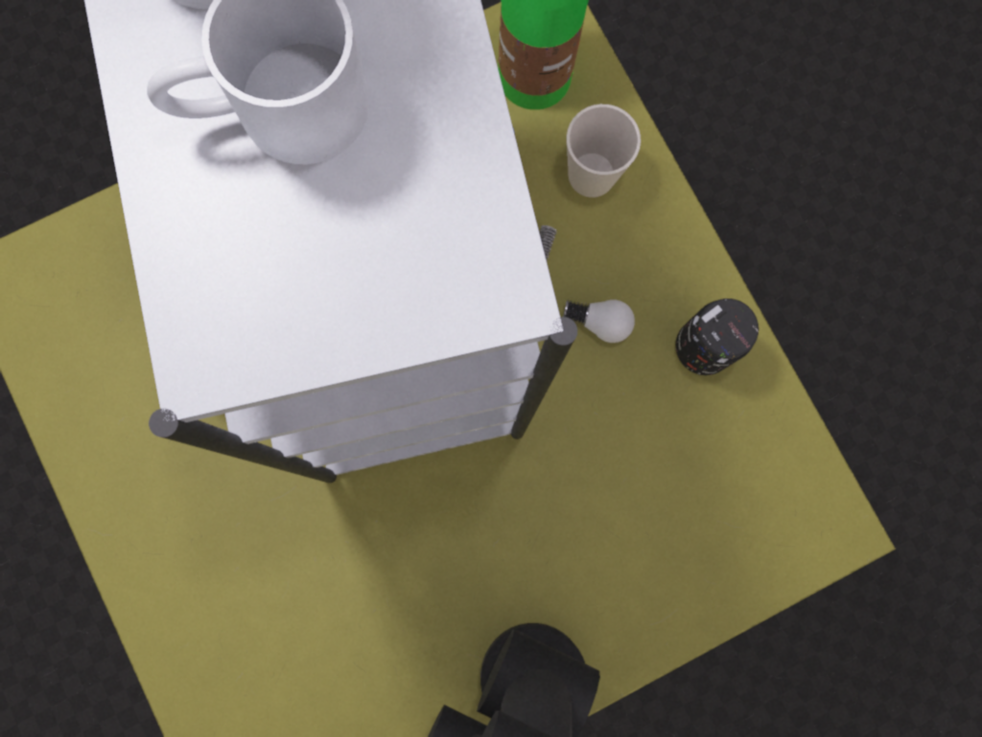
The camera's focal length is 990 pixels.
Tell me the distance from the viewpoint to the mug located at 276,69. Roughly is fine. Around 54 cm.
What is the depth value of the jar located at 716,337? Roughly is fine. Approximately 101 cm.
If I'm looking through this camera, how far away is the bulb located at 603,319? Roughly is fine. It's roughly 109 cm from the lens.
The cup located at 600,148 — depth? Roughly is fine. 114 cm or so.
